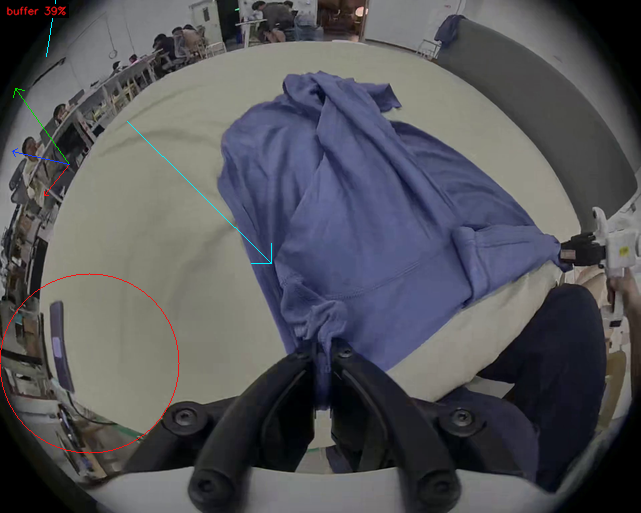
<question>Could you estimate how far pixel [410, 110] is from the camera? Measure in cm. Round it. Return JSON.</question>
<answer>{"estimate_cm": 27}</answer>
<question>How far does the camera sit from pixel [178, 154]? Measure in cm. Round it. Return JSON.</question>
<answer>{"estimate_cm": 20}</answer>
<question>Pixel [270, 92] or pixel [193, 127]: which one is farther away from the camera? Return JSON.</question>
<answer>{"estimate": "pixel [270, 92]"}</answer>
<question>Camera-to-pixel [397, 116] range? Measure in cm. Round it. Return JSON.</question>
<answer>{"estimate_cm": 25}</answer>
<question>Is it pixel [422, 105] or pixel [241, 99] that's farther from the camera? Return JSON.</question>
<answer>{"estimate": "pixel [422, 105]"}</answer>
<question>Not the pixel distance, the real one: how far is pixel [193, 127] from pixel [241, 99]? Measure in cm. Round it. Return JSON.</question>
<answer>{"estimate_cm": 10}</answer>
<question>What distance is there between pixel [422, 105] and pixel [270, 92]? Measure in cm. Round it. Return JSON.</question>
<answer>{"estimate_cm": 32}</answer>
